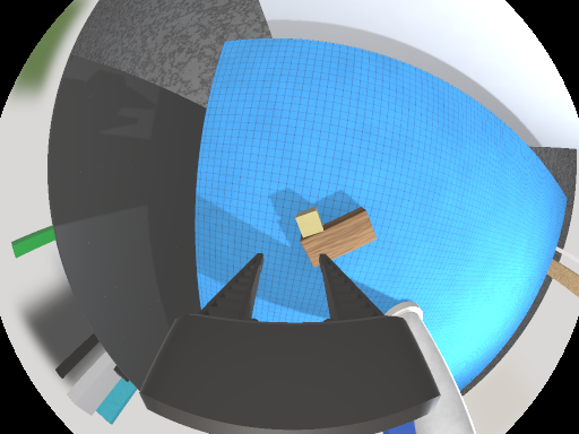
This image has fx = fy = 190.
depth at the block near (309, 222) (centimeters) ... 25
point (129, 358) distance to camera (centimeters) ... 37
point (376, 193) observed depth (centimeters) ... 25
true distance point (378, 24) to the block near (309, 222) (centimeters) ... 55
point (378, 24) depth from viewpoint (centimeters) ... 27
distance point (374, 62) to point (380, 244) (centimeters) ... 29
